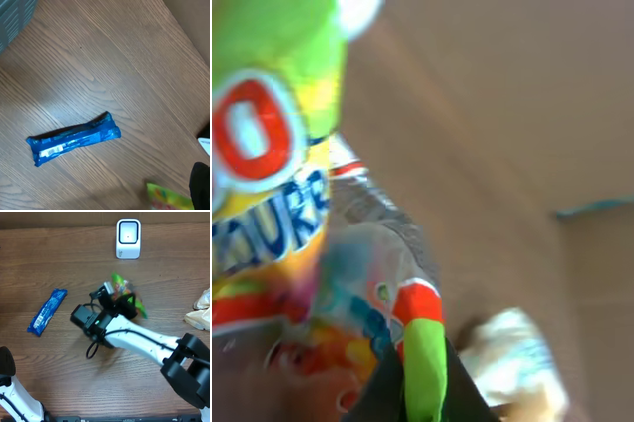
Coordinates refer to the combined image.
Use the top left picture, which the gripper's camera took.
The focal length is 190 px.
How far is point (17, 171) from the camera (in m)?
0.396
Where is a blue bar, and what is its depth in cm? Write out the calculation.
Location: (73, 139)
Edges: (32, 152), (114, 123)
Span in pixels = √((114 - 32)² + (152 - 123)²) = 87 px
Real span ≈ 18.1 cm
Depth = focal length · real span / span in pixels = 190 · 18.1 / 87 = 39.5 cm
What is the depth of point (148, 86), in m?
0.462
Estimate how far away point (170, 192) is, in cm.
47.1
